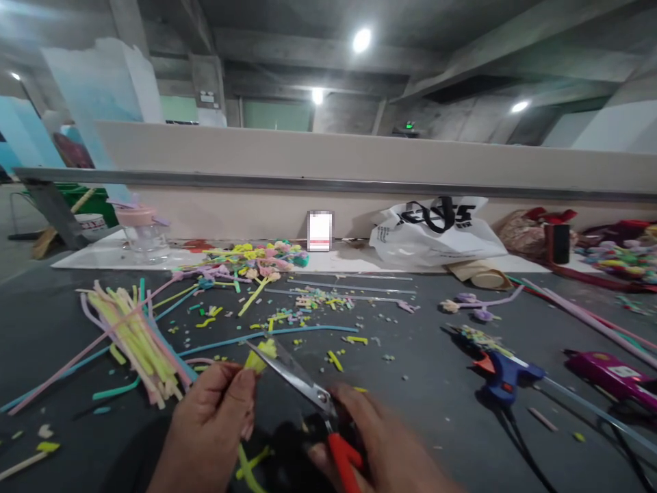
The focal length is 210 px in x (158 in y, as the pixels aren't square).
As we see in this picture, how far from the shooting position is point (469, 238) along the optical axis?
655 mm

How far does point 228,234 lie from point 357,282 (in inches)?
18.09

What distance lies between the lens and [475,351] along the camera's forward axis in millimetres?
393

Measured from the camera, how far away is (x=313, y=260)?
625 millimetres

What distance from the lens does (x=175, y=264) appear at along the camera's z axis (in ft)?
1.668

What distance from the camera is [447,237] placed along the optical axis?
622 millimetres

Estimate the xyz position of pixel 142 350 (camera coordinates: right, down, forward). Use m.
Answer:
(-0.265, 0.199, 0.261)

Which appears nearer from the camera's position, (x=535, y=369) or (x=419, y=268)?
(x=535, y=369)

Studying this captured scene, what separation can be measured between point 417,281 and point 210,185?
634 mm

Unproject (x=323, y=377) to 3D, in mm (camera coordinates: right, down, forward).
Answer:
(-9, 242, 297)

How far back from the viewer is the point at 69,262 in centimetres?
43.8

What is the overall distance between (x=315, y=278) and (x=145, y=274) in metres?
0.426

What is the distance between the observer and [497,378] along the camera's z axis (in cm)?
33.9

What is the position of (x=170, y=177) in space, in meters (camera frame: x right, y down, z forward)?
(-0.392, -0.230, 0.471)

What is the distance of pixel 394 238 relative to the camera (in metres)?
0.653

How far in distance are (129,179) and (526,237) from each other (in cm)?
121.5

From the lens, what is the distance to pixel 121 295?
0.360 metres

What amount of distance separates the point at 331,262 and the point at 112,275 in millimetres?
564

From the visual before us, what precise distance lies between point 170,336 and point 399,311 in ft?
1.413
